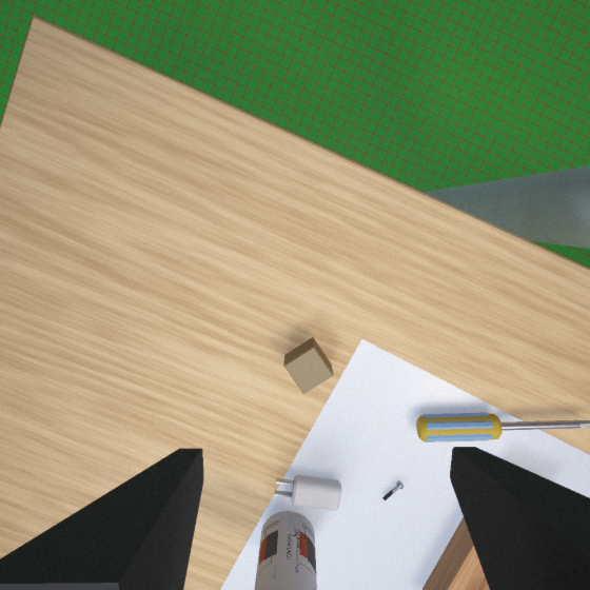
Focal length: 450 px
Prompt: Where's the bolt near (394, 490) relative to you, gripper frame, all three ways? Answer in centimetres. Roughly is fine.
Response: Relative to the gripper's fingertips, the bolt near (394, 490) is positioned 9 centimeters to the right, 22 centimeters down and 27 centimeters forward.

Prompt: Which is closer to the manipulator's fingertips, the plug near (312, 492) or the block near (308, 366)?
Response: Of the plug near (312, 492) and the block near (308, 366), the manipulator's fingertips sit nearer to the block.

Prompt: In order to align with the can near (287, 553), should the arm translate left or right?
Response: In the photo, the can near (287, 553) is found to the left of the gripper.

